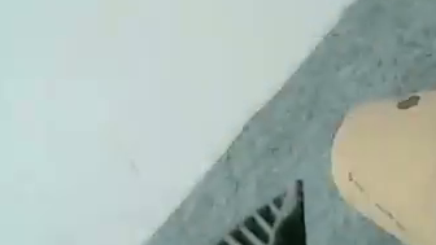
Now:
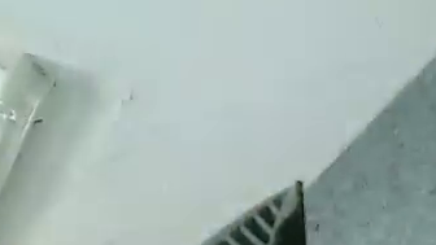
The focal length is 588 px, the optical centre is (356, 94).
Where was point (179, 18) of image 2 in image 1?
out of view
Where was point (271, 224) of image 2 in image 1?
on the gripper
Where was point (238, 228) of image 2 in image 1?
on the gripper
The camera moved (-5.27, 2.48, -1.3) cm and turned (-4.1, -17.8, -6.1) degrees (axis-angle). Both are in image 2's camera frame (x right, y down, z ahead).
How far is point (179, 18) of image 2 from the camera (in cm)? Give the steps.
In image 1: out of view, so can't triangulate
Estimated depth ≈ 42.6 cm
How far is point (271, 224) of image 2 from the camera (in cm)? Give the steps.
In image 1: it moves with the camera, so can't triangulate
Estimated depth ≈ 11.1 cm
